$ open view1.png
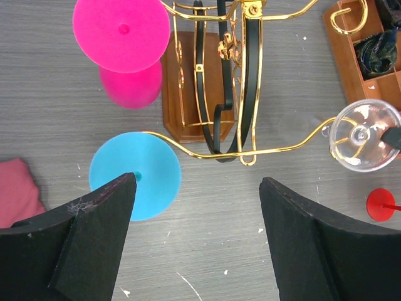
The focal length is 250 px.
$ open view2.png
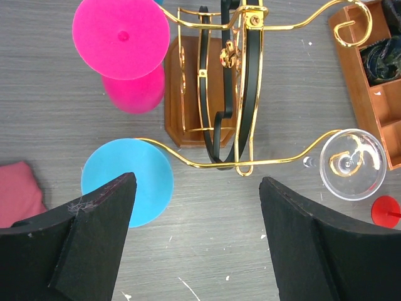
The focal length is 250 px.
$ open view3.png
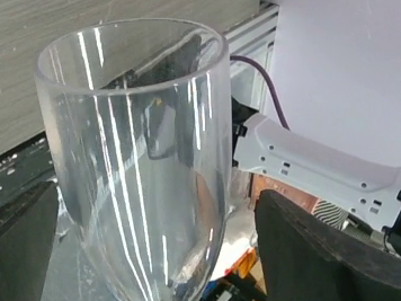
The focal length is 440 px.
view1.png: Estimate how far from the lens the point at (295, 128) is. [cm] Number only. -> 52.0
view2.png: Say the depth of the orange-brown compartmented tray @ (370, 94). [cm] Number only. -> 49.2
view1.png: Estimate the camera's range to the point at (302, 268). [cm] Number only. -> 8.8
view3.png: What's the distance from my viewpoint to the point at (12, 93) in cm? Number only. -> 43.2
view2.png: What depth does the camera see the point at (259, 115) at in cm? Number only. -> 50.2
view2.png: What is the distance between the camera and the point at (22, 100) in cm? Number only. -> 43.0
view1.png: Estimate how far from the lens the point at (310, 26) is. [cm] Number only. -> 53.5
